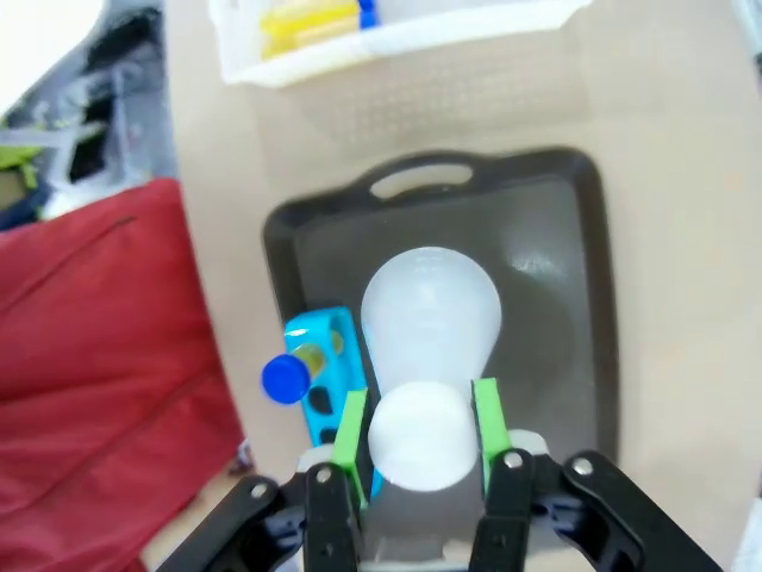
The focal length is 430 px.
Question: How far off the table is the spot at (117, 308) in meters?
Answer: 0.073 m

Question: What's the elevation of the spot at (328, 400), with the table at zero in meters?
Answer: 0.055 m

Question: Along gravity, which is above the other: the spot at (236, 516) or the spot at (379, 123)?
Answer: the spot at (236, 516)

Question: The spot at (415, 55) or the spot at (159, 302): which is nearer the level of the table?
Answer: the spot at (415, 55)

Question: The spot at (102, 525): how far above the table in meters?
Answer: 0.172 m

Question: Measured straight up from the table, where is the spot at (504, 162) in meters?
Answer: 0.021 m

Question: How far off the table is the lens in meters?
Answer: 0.366 m

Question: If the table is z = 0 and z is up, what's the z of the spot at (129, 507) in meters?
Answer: 0.137 m

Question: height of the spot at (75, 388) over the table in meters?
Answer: 0.138 m

